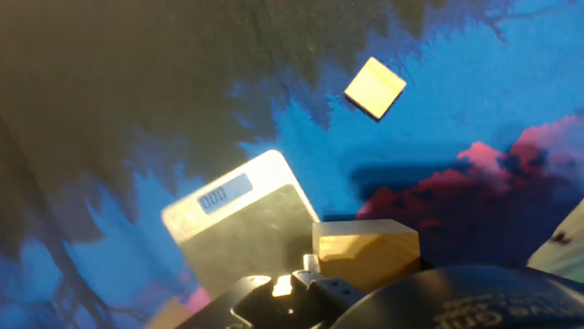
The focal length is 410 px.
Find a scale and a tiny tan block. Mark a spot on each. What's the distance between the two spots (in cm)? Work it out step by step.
Scale: at (245, 233), depth ≈ 31.1 cm
Tiny tan block: at (375, 88), depth ≈ 27.7 cm
Difference in the image plane ≈ 13.8 cm
Depth difference = 31.1 − 27.7 = 3.4 cm
Total distance = √(difference in the image plane² + depth difference²) = √(13.8² + 3.4²) = 14.2 cm
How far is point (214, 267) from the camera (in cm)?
31.6
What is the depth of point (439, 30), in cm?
29.9
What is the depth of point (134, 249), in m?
0.332
